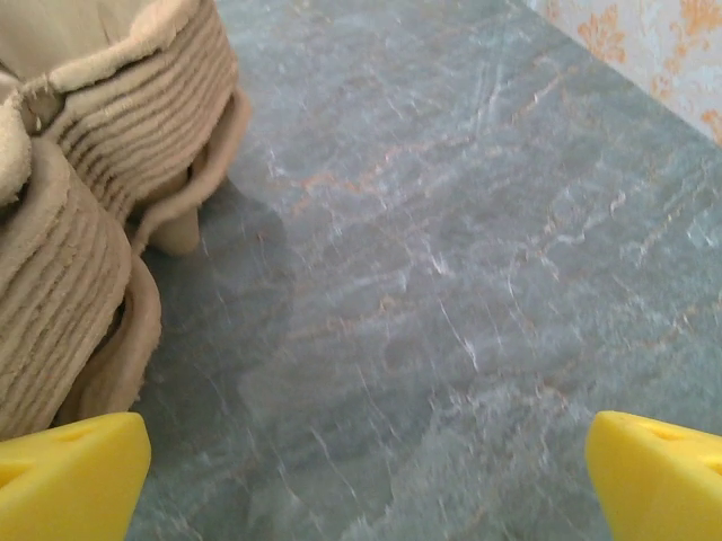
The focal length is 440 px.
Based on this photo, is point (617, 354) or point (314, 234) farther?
point (314, 234)

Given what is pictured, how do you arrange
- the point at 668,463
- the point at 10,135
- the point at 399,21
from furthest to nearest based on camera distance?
the point at 399,21
the point at 10,135
the point at 668,463

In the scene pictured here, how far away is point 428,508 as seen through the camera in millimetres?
132

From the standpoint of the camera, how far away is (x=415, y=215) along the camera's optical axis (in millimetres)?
207

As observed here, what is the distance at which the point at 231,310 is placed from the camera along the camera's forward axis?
7.07 inches

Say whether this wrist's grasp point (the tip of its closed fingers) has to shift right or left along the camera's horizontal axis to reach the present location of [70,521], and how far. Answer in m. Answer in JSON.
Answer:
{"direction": "left", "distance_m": 0.048}

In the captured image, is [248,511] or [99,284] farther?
[248,511]

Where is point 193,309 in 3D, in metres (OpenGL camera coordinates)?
(-0.071, -0.018, -0.181)

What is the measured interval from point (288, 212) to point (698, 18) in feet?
0.948

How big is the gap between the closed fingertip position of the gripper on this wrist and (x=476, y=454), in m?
0.065

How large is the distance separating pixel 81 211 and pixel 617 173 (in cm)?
22.7

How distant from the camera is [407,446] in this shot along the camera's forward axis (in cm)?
14.4

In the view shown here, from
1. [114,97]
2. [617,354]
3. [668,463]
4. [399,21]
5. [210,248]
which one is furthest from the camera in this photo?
[399,21]

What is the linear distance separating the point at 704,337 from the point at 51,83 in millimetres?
225

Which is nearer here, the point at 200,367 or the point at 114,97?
the point at 114,97

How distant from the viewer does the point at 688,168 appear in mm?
218

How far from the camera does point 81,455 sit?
7.4 centimetres

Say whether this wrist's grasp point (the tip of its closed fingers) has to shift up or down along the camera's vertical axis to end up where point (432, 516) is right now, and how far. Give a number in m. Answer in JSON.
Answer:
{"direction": "down", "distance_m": 0.040}

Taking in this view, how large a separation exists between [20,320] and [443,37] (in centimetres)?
31.3

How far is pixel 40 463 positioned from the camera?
6.9 cm

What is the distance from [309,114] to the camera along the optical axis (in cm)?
26.2

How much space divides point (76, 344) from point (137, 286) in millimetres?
33

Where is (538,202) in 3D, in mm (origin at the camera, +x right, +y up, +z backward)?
(82, 31, -209)

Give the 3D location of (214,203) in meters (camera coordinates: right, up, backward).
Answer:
(-0.075, 0.032, -0.219)

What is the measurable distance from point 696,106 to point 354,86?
0.227m

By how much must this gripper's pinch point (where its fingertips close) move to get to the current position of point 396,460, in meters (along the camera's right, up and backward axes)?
(0.010, -0.027, -0.048)

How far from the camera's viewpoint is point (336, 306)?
0.586ft
